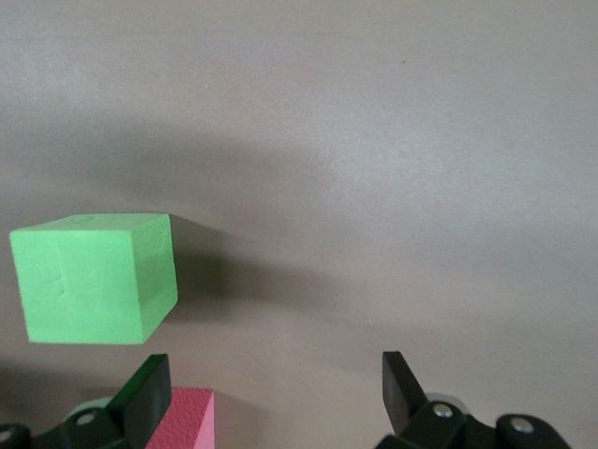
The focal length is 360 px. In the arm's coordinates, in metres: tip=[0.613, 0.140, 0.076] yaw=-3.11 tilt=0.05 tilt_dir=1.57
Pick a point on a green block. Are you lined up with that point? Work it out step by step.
Green block: at (96, 275)
Going straight down, the gripper lands at: (284, 295)
Error right in the image ≈ -0.090 m
Error up in the image ≈ 0.034 m
Image right, in the arm's axes = (cos(yaw), sin(yaw)) = (cos(-3.11), sin(-3.11)) = (-1.000, -0.032)
Image up, in the arm's axes = (-sin(yaw), cos(yaw)) = (0.032, -1.000)
Move = error right * image right + error up * image up = -0.090 * (-1.000, -0.032) + 0.034 * (0.032, -1.000) = (0.091, -0.031) m
Target = tip + move = (0.613, 0.140) + (0.091, -0.031) = (0.704, 0.109) m
Distance to move = sqrt(0.091^2 + (-0.031)^2) = 0.096 m
Lined up (within 0.02 m)? 0.096 >= 0.02, so no
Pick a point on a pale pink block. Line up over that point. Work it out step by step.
Pale pink block: at (185, 427)
Going straight down, the gripper lands at: (284, 295)
Error right in the image ≈ -0.061 m
Error up in the image ≈ -0.072 m
Image right, in the arm's axes = (cos(yaw), sin(yaw)) = (cos(-3.11), sin(-3.11)) = (-1.000, -0.032)
Image up, in the arm's axes = (-sin(yaw), cos(yaw)) = (0.032, -1.000)
Move = error right * image right + error up * image up = -0.061 * (-1.000, -0.032) + (-0.072) * (0.032, -1.000) = (0.059, 0.074) m
Target = tip + move = (0.613, 0.140) + (0.059, 0.074) = (0.672, 0.214) m
Distance to move = sqrt(0.059^2 + 0.074^2) = 0.095 m
Lined up already (within 0.02 m)? 0.095 >= 0.02, so no
